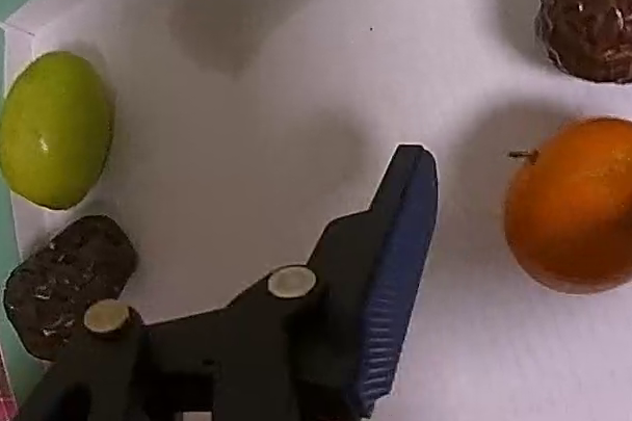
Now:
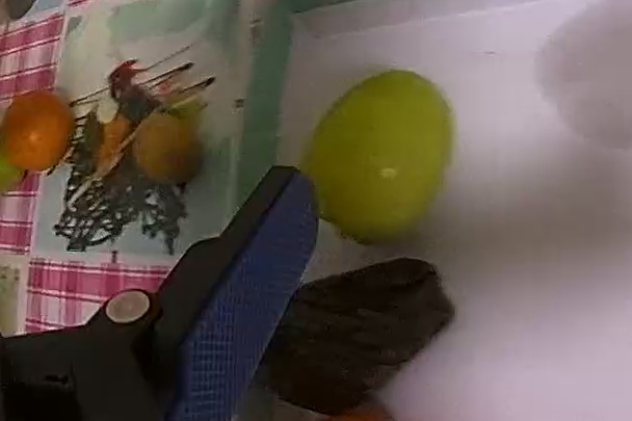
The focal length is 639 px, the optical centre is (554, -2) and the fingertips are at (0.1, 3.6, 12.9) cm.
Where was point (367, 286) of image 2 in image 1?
[58, 248]
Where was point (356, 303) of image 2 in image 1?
[50, 262]
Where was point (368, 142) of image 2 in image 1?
[25, 125]
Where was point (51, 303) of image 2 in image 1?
out of view
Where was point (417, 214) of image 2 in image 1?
[90, 174]
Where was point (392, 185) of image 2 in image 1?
[52, 156]
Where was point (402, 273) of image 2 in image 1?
[78, 232]
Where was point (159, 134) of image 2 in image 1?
out of view
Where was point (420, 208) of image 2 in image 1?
[92, 168]
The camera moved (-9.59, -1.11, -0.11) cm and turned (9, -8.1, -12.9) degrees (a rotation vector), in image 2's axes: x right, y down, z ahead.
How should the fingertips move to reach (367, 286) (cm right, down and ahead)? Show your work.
Match in image 1: (58, 248)
Lens distortion: too large to triangulate
Depth by eye: about 15.0 cm
Right of the camera: about -4.9 cm
Down from the camera: about 7.5 cm
Offset = (right, down, depth) - fingertips = (-4.9, 7.5, 15.0) - (0.1, 3.6, 12.9) = (-5.0, 3.9, 2.1) cm
Between the fingers? no
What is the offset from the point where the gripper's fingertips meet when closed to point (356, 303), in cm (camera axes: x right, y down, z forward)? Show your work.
Match in image 1: (50, 262)
Lens distortion: too large to triangulate
Depth by eye: about 14.6 cm
Right of the camera: about -5.1 cm
Down from the camera: about 7.9 cm
Offset = (right, down, depth) - fingertips = (-5.1, 7.9, 14.6) - (0.1, 3.6, 12.9) = (-5.2, 4.3, 1.7) cm
Between the fingers? no
